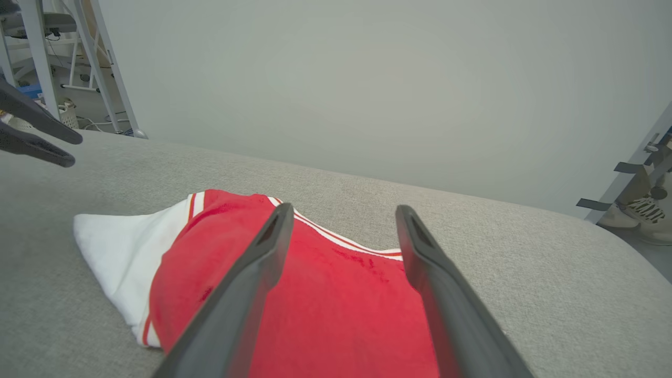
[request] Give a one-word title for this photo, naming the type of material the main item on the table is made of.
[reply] Fabric
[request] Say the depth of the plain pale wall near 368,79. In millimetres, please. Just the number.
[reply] 512
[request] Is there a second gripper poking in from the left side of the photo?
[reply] Yes, a dark one.
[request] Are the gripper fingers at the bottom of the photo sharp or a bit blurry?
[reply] They look a bit blurry.
